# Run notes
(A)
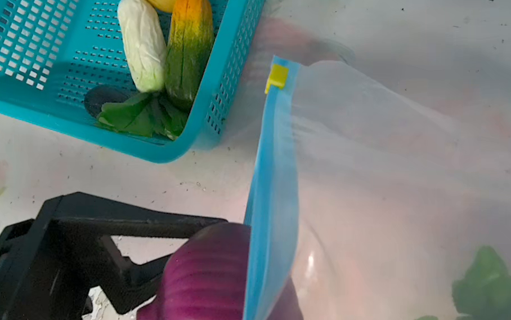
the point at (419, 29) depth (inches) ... 14.4
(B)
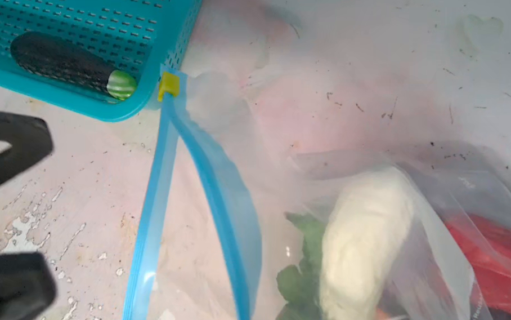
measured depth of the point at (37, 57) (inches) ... 15.1
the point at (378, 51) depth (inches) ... 14.7
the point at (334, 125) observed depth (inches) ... 14.4
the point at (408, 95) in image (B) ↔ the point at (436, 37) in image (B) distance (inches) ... 2.4
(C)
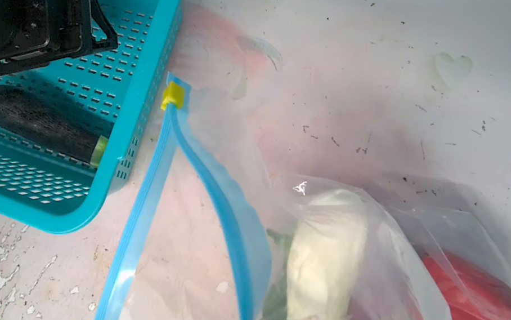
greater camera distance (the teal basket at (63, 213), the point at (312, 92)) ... point at (312, 92)
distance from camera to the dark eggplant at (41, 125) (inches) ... 14.3
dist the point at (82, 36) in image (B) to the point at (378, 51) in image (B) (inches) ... 12.8
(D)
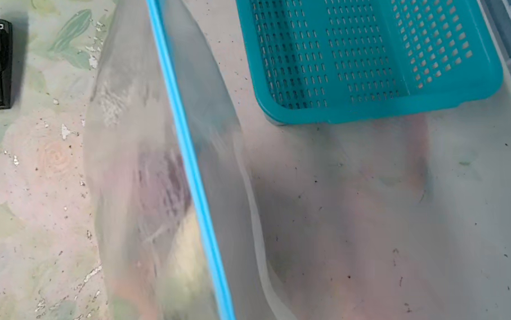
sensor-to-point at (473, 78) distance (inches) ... 16.6
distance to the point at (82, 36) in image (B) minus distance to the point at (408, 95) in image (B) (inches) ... 2.6
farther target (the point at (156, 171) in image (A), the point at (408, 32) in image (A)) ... point at (156, 171) in image (A)
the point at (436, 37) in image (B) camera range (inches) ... 14.4
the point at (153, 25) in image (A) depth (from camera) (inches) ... 16.1
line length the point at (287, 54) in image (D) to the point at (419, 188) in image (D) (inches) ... 8.7
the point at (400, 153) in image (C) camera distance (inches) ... 14.3
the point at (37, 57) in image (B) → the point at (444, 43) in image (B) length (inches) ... 15.9
